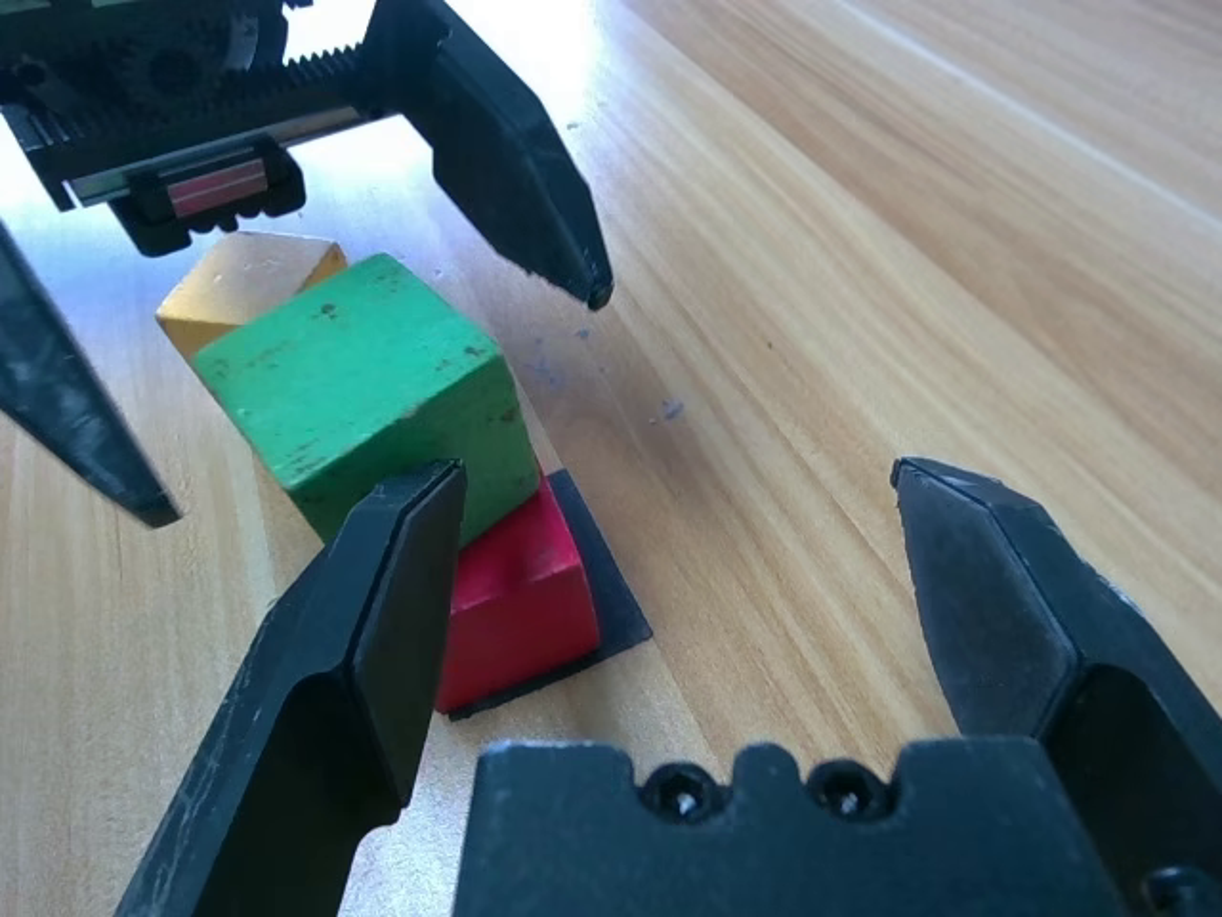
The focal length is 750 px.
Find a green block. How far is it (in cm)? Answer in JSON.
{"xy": [358, 383], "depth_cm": 11.8}
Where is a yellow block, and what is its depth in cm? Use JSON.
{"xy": [252, 272], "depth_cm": 21.2}
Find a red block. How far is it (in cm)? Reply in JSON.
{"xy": [524, 619], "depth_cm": 14.7}
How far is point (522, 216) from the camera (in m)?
0.132
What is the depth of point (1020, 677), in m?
0.084
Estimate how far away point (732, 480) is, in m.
0.197
